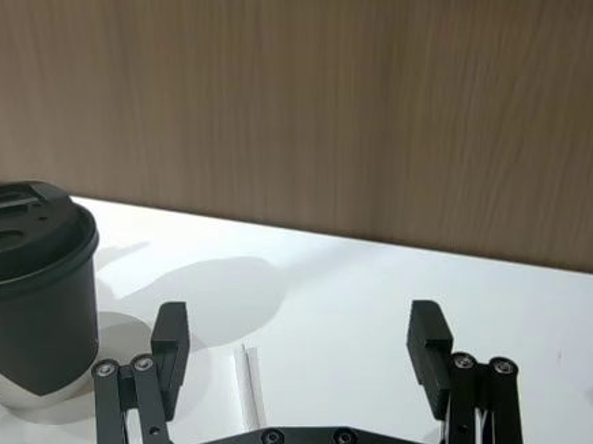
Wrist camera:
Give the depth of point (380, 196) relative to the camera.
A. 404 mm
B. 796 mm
A
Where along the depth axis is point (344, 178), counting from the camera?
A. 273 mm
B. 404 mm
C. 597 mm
B
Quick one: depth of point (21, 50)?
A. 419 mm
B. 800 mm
A
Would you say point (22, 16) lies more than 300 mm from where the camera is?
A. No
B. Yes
B
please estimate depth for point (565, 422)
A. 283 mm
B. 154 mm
A
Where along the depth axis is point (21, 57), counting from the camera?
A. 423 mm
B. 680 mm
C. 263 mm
A
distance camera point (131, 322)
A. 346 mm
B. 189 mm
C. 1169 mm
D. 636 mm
A
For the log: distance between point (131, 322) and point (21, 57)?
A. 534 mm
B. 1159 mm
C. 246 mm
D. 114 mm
C
